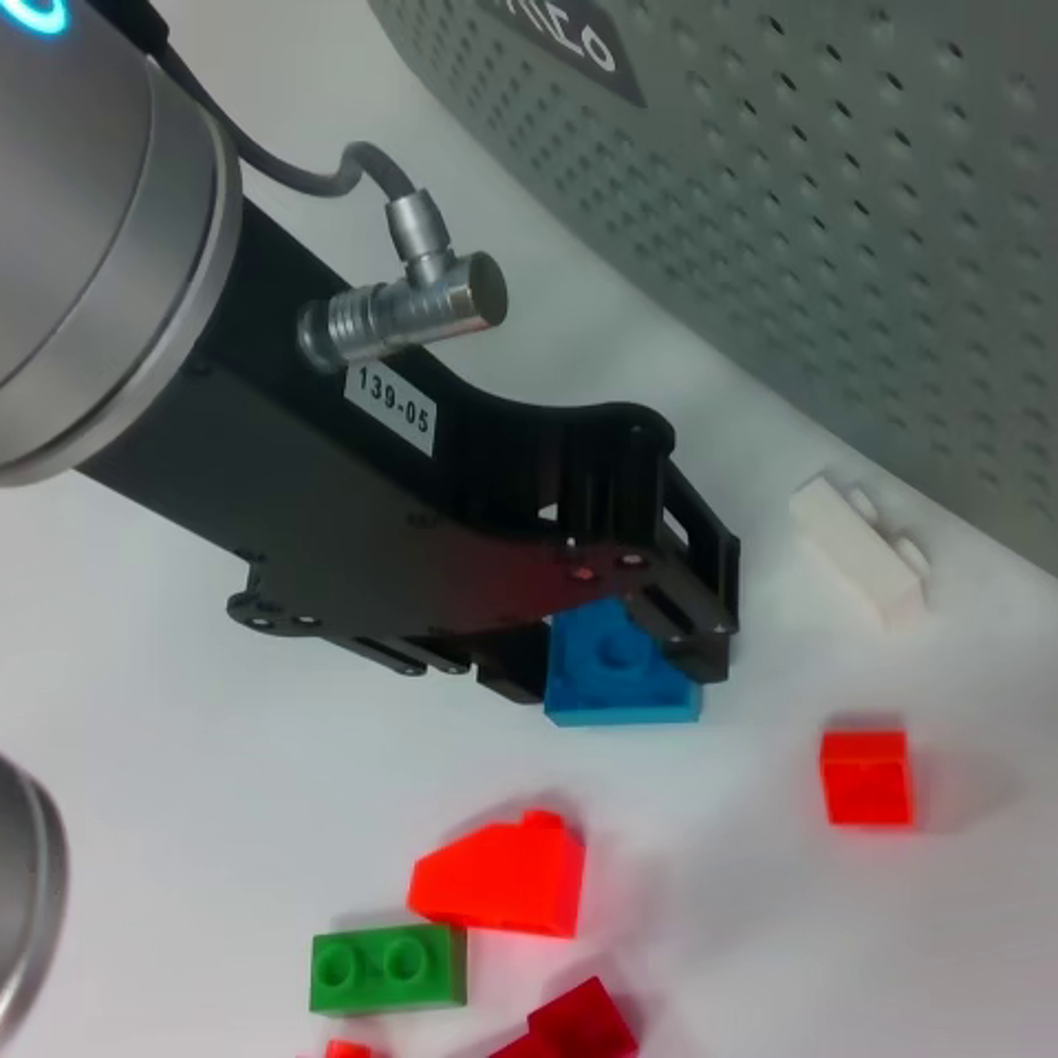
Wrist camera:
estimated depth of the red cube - 0.255 m.
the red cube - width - 0.016 m.
